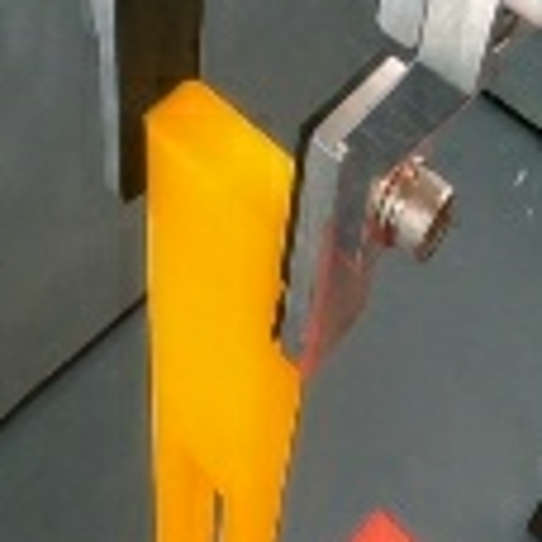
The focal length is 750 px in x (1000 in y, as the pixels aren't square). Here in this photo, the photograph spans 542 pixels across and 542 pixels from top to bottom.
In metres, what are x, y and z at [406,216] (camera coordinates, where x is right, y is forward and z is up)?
(0.020, 0.119, 0.006)

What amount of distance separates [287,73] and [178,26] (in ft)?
1.380

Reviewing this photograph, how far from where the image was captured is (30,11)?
1.480ft

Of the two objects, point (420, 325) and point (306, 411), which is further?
point (420, 325)

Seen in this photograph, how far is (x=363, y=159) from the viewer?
11.7 centimetres

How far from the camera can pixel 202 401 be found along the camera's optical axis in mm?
179

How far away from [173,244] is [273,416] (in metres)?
0.037

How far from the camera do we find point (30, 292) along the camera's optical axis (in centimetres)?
44.9

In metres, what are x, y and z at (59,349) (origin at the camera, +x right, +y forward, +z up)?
(-0.134, 0.460, -0.037)

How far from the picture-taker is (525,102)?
0.632m

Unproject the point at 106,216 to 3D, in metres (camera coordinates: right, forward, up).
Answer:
(-0.107, 0.481, 0.026)

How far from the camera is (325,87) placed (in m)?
0.591

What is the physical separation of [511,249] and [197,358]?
426mm

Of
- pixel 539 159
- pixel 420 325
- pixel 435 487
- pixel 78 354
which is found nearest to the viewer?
pixel 435 487

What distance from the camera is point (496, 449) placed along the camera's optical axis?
0.464m

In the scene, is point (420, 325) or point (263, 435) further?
point (420, 325)

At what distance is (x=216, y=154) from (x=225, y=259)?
0.016m

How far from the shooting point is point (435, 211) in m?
0.118

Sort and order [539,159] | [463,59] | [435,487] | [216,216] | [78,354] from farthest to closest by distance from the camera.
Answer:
[539,159] > [78,354] > [435,487] > [216,216] > [463,59]

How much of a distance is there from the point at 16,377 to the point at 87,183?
0.104 m

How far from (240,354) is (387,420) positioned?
323mm

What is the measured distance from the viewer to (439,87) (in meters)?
0.122

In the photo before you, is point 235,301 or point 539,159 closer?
point 235,301
